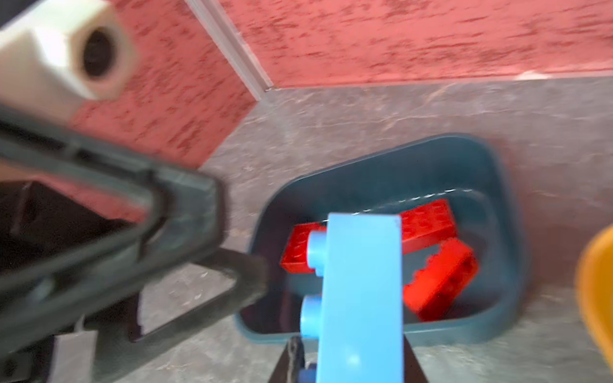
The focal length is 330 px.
Kindly provide the distance between the spot at (421, 289) and the spot at (188, 216). Use inches. Number only.
=> 8.7
If I'm looking through this camera, how far away is the light blue brick seen at (359, 290)? Use inches. Number only.
=> 3.1
The spot at (188, 216) and the spot at (528, 30): which of them is farther from the lens?
=> spot at (528, 30)
Is the spot at (408, 35) in excess of 30 inches from the lens?
=> no
How far would I have to move to get from the light blue brick seen at (359, 290) to the spot at (130, 168) in a straight line? Use inches. Number only.
=> 2.2
Which one's further back, the spot at (237, 171) or the spot at (162, 208)?
=> spot at (237, 171)
